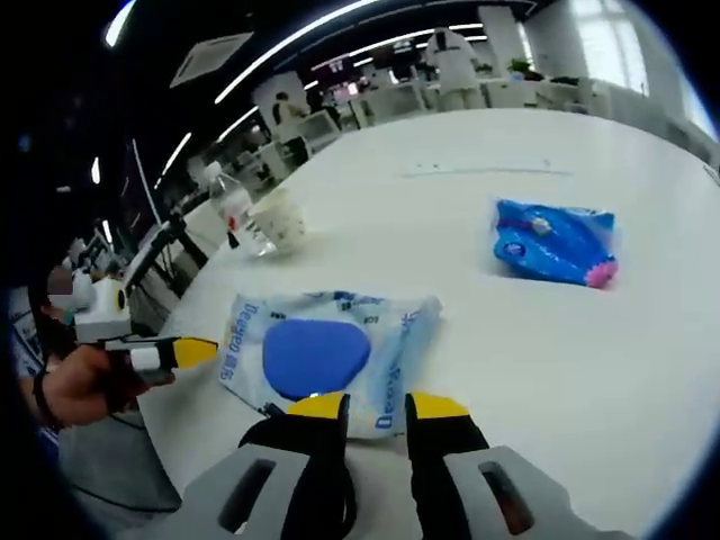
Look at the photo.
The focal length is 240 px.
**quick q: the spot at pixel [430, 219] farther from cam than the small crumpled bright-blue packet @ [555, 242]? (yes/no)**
Yes.

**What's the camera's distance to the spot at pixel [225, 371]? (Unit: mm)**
205

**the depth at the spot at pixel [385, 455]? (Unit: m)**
0.126

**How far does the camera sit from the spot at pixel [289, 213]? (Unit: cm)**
30.0

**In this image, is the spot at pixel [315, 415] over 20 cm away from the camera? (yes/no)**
No.

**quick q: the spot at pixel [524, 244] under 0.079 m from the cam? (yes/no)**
No.

